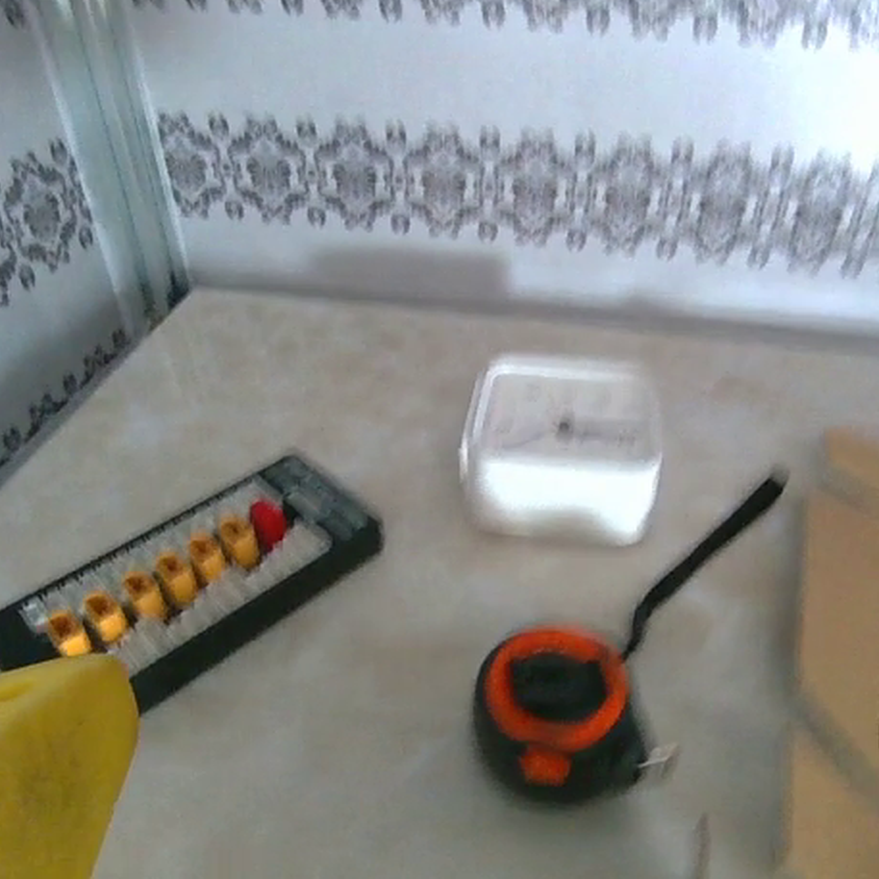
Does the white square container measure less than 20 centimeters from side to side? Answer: Yep.
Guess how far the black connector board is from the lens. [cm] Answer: About 30.2 centimeters.
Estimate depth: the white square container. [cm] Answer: 34.6 centimeters from the camera.
